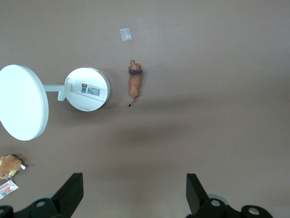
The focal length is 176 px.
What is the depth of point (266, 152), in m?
0.550
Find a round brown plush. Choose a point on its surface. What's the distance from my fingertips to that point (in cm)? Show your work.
Where the fingertips would meet: pixel (135, 177), depth ~ 16.4 cm
Round brown plush: pixel (9, 165), depth ~ 53.2 cm
Forward = object depth - fingertip depth = 53.2 - 16.4 = 36.8 cm
Right of the fingertips ~ -40.9 cm
Down from the fingertips ~ 10.6 cm
Total distance = sqrt(forward**2 + right**2 + down**2) = sqrt(36.8**2 + (-40.9)**2 + 10.6**2) = 56.0 cm
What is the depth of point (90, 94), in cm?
47.6
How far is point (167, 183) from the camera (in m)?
0.578
